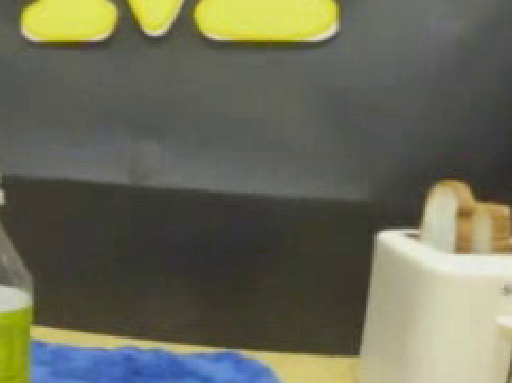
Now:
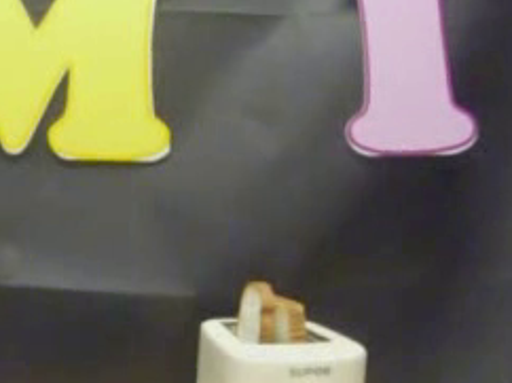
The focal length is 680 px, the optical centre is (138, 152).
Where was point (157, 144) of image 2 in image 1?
[323, 22]
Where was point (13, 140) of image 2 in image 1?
[155, 21]
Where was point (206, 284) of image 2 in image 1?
[384, 186]
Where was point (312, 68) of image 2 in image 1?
out of view
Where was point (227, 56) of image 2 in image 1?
out of view
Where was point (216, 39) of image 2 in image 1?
out of view
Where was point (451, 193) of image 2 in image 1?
out of view
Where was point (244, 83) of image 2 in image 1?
out of view
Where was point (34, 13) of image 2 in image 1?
out of view
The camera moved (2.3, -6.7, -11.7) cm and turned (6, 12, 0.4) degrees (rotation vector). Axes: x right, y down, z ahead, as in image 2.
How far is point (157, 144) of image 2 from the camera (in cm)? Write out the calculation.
Same point in image 1: (323, 22)
Lens distortion: too large to triangulate
Estimated depth ≈ 82.3 cm
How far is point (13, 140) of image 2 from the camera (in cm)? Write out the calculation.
Same point in image 1: (155, 21)
Lens distortion: too large to triangulate
Estimated depth ≈ 85.0 cm
